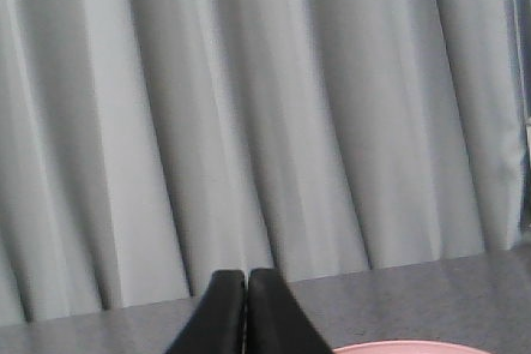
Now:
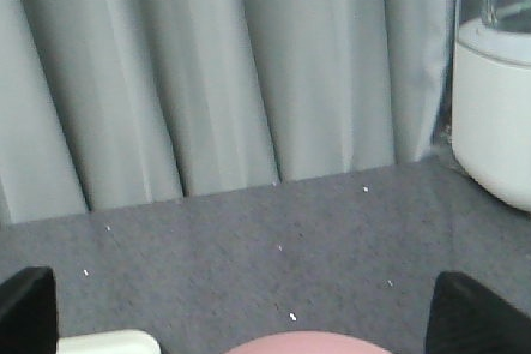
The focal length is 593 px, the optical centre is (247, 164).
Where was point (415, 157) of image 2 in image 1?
[506, 247]
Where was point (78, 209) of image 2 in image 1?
[182, 296]
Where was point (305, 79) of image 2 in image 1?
[389, 173]
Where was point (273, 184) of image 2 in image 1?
[364, 270]
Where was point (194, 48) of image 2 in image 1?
[289, 146]
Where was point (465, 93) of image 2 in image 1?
out of view
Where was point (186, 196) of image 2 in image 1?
hidden
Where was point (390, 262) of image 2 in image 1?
[480, 314]
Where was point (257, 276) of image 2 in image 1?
[347, 328]
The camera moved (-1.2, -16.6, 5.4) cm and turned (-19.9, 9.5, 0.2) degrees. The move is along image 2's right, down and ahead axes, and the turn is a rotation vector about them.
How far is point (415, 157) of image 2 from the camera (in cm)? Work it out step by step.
Match in image 1: (506, 247)
Lens distortion: small
Corrected for the turn = (506, 247) rotated by (19.9, -9.5, -0.2) degrees = (397, 39)
Disparity in y = 39 - 157 = -118 px
Pixels from centre = 39 - 164 = -125 px
Depth = (focal length * move down - pixels from centre * move ahead) / disparity = (593 * (-16.6) - (-125) * 5.4) / (-118) = (-9843.8 - (-675)) / (-118) = -9168.8 / (-118) = 77.7 cm
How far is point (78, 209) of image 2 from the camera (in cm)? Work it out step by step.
Match in image 1: (182, 296)
Lens distortion: small
Corrected for the turn = (182, 296) rotated by (19.9, -9.5, -0.2) degrees = (81, 88)
Disparity in y = 88 - 209 = -121 px
Pixels from centre = 88 - 164 = -76 px
Depth = (focal length * move down - pixels from centre * move ahead) / disparity = (593 * (-16.6) - (-76) * 5.4) / (-121) = (-9843.8 - (-410.4)) / (-121) = -9433.4 / (-121) = 78.0 cm
